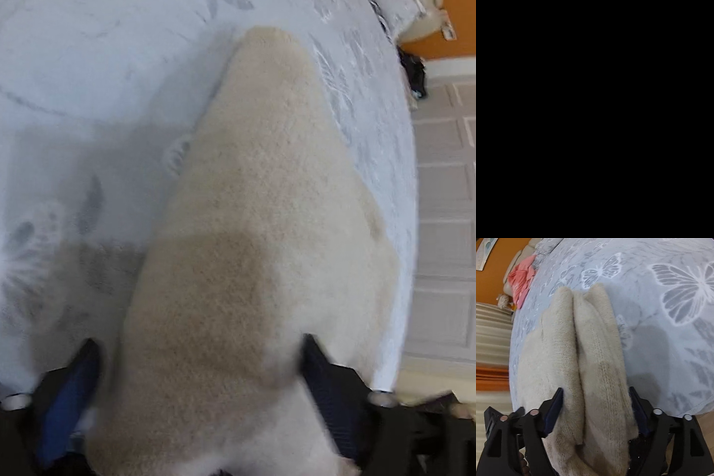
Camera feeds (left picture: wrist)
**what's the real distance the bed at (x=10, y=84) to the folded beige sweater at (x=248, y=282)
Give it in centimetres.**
12.8 cm

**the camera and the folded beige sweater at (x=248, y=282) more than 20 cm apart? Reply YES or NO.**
NO

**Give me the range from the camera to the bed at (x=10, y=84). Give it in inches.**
3.4 in

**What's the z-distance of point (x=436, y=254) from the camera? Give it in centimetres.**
141.0 cm

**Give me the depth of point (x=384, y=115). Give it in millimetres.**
631 mm

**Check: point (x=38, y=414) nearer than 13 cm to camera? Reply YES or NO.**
YES

